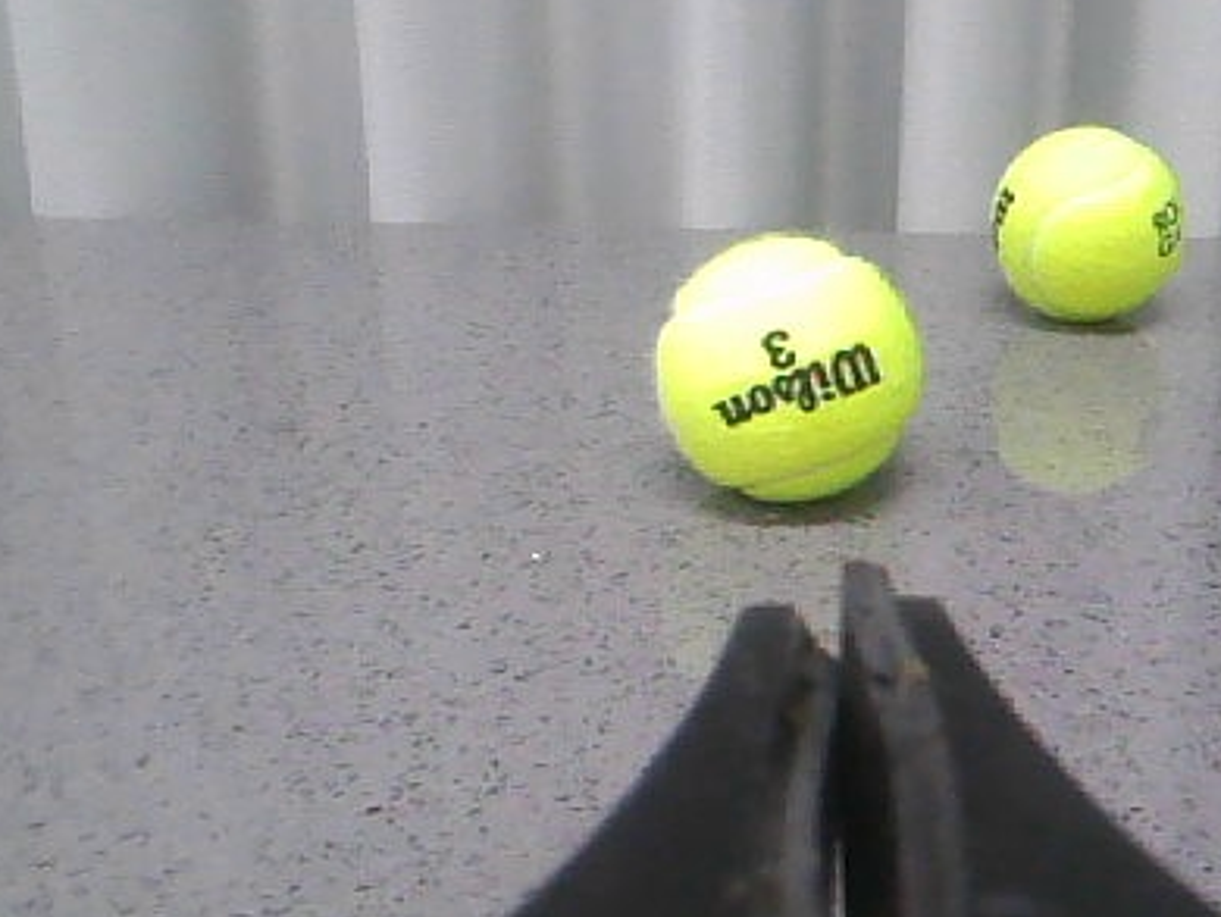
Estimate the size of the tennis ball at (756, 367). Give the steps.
Actual span ≈ 6.6 cm
Endpoints: (655, 367), (922, 367)
Apparent span = 922 - 655 = 267 px
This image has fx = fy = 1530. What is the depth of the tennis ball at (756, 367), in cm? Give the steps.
Depth = focal length · actual span / apparent span = 1530 · 6.6 / 267 = 37.8 cm
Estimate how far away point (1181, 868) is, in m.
0.26
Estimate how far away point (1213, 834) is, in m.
0.27
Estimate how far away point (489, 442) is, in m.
0.43
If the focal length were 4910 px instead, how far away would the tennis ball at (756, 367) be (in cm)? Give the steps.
Depth = focal length · actual span / apparent span = 4910 · 6.6 / 267 = 121.4 cm
